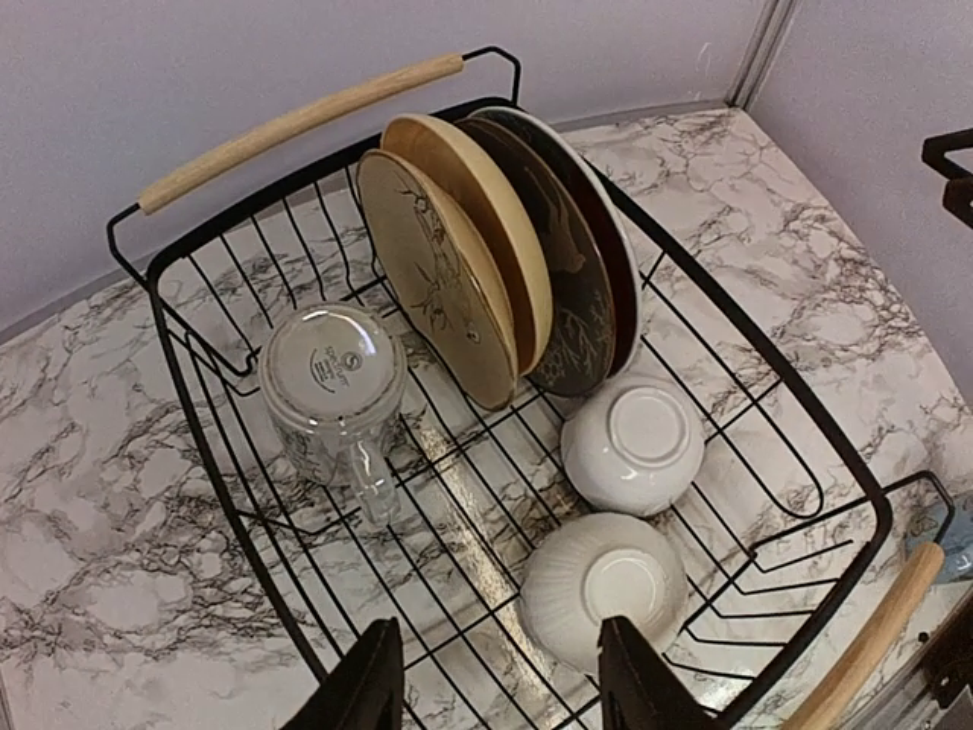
[request] Sliding the mug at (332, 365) straight sideways out of the frame, which way is the shorter trip, left or right?
A: left B: right
[reply] A: left
[request] After turning this image 90 degrees to the right, is the mug in the top or bottom half?
A: top B: bottom
[reply] A: top
